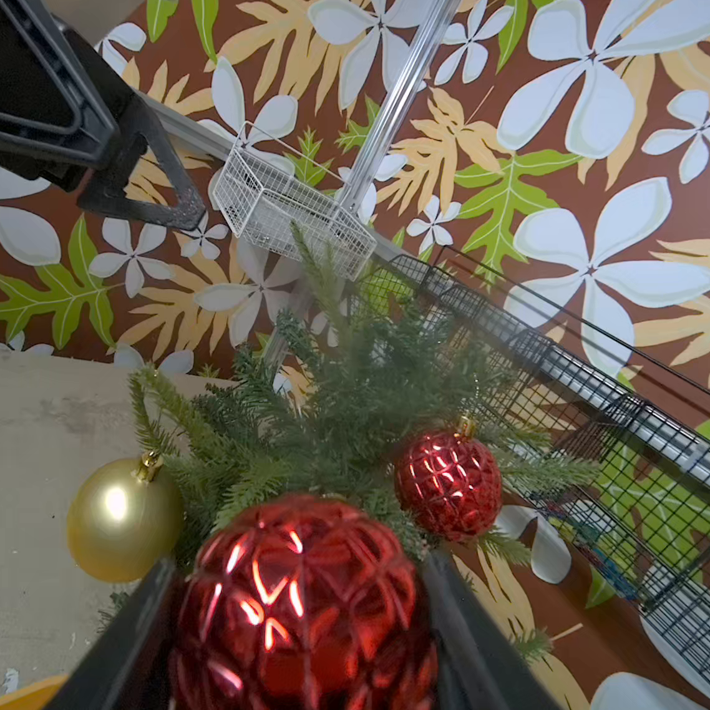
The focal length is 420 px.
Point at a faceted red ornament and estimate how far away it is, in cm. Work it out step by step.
Location: (450, 485)
Edges: (408, 511), (494, 458)
Span in the image = √((494 - 408)² + (511 - 458)²) = 101 px
Real span ≈ 5.0 cm
Depth = focal length × real span / span in the image = 420 × 5.0 / 101 = 20.8 cm
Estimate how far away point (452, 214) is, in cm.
69.5
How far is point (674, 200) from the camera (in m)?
0.468
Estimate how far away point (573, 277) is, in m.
0.539
